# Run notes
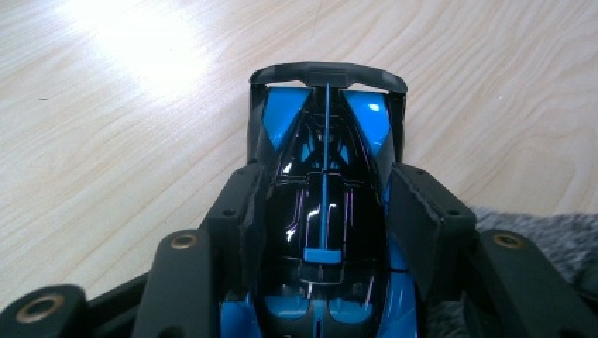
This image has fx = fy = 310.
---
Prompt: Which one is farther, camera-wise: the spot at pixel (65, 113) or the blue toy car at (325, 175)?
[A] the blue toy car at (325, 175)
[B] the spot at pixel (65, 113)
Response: [B] the spot at pixel (65, 113)

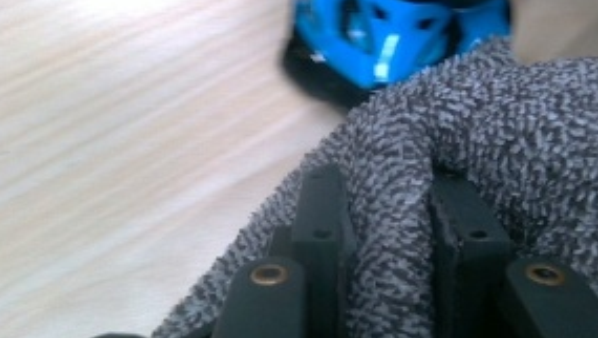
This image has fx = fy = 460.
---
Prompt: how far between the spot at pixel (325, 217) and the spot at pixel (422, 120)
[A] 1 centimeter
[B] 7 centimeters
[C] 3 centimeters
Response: [C] 3 centimeters

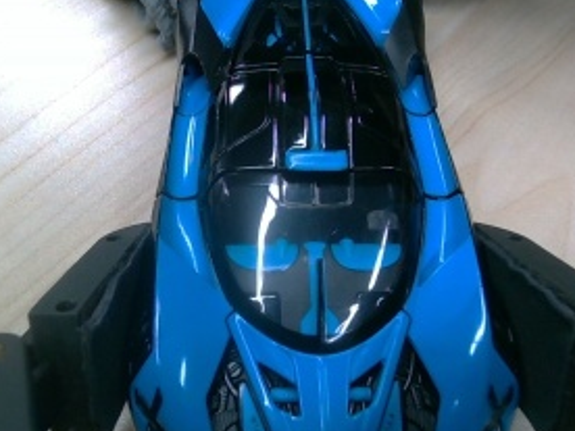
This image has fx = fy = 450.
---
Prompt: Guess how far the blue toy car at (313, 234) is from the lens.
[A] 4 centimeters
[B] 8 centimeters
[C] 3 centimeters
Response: [B] 8 centimeters

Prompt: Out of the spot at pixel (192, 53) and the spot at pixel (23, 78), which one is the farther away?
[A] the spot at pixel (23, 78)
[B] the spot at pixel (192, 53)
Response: [A] the spot at pixel (23, 78)

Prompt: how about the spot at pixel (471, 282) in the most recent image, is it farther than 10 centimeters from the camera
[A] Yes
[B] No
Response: [B] No

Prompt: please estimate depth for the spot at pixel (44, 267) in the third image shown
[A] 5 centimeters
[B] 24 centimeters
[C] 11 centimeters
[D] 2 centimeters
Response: [C] 11 centimeters

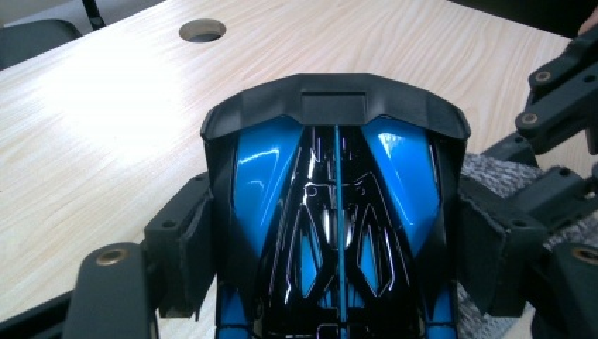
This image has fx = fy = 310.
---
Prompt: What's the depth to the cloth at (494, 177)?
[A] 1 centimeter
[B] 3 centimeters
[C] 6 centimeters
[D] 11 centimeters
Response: [D] 11 centimeters

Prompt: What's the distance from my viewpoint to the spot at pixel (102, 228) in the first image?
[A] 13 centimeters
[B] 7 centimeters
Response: [A] 13 centimeters

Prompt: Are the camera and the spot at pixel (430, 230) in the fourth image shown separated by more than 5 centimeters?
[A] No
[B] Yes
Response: [B] Yes

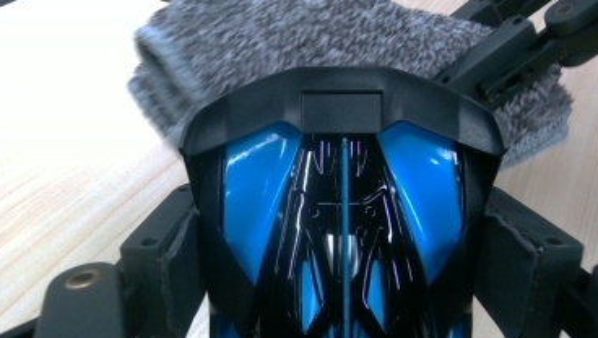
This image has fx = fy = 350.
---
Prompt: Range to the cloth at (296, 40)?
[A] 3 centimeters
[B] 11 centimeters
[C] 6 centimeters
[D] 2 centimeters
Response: [B] 11 centimeters

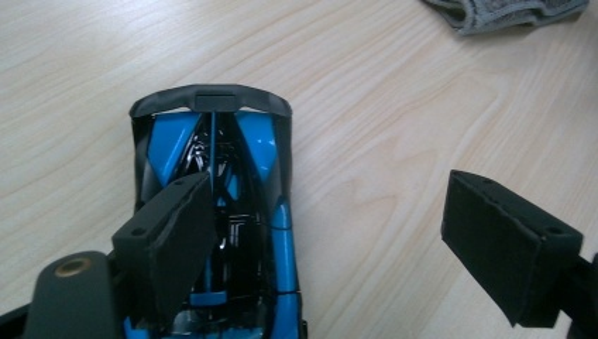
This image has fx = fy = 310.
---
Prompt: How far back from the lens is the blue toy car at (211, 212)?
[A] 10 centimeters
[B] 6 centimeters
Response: [A] 10 centimeters

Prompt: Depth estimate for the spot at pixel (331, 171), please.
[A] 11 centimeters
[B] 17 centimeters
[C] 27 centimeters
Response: [B] 17 centimeters

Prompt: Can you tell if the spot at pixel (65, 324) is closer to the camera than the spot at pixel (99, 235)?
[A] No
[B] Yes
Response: [B] Yes

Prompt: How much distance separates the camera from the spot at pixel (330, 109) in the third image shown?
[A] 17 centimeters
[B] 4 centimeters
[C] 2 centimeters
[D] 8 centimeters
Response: [D] 8 centimeters

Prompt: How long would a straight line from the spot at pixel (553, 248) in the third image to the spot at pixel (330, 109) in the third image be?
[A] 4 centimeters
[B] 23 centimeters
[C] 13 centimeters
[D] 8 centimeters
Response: [D] 8 centimeters

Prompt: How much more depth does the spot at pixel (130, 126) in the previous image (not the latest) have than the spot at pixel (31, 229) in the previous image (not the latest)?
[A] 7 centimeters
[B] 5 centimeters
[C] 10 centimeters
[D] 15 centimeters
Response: [B] 5 centimeters

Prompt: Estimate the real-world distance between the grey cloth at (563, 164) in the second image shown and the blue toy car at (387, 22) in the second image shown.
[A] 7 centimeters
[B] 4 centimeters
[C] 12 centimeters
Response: [A] 7 centimeters

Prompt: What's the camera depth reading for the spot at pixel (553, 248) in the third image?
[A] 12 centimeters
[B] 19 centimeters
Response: [A] 12 centimeters

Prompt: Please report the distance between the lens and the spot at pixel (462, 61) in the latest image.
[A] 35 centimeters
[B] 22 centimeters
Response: [B] 22 centimeters

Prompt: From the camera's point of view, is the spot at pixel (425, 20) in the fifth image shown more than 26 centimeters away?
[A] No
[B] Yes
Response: [A] No

